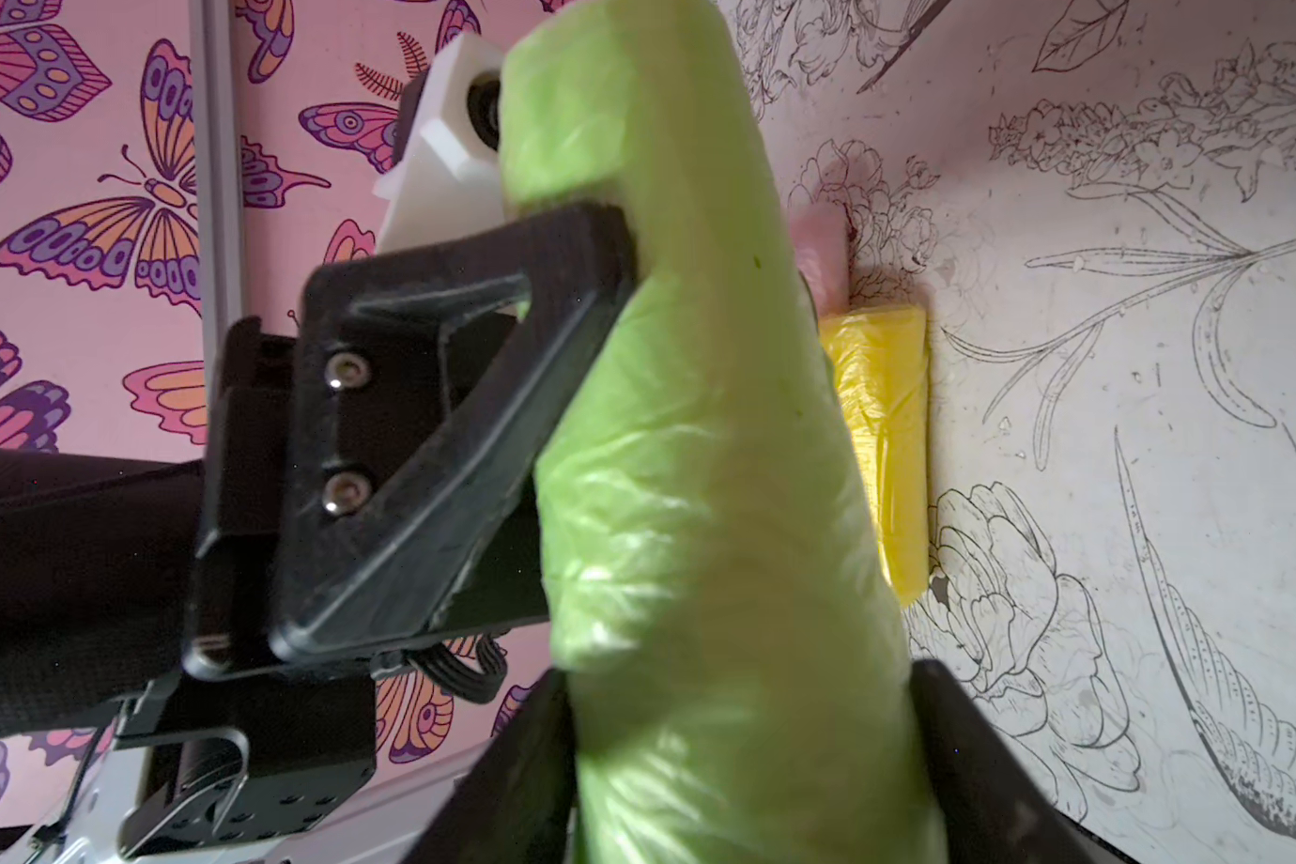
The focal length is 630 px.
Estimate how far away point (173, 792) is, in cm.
20.1
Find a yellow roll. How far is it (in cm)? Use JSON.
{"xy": [873, 340], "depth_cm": 31.1}
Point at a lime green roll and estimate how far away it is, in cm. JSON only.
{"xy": [730, 645], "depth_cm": 7.9}
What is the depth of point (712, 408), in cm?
8.8
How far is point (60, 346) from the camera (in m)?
0.55
